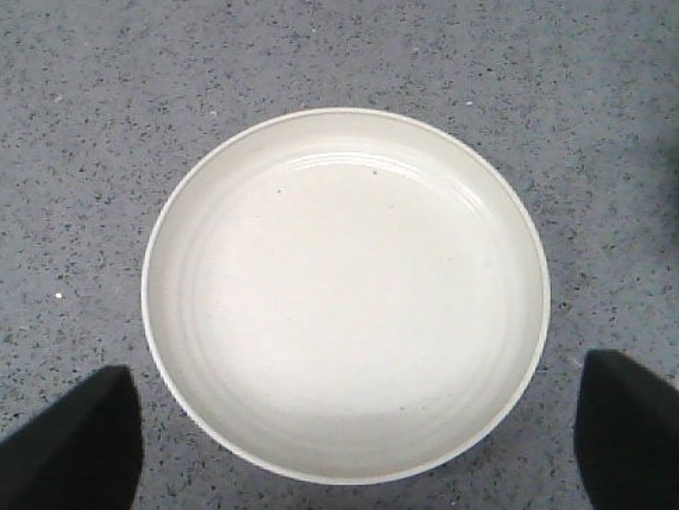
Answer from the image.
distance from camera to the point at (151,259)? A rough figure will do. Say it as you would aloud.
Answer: Thirty-three centimetres.
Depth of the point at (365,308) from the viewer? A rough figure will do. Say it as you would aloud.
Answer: Thirty-four centimetres.
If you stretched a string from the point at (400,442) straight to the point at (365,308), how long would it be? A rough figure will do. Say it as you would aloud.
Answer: Seven centimetres.
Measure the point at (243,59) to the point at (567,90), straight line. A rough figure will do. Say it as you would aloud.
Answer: Twenty centimetres.
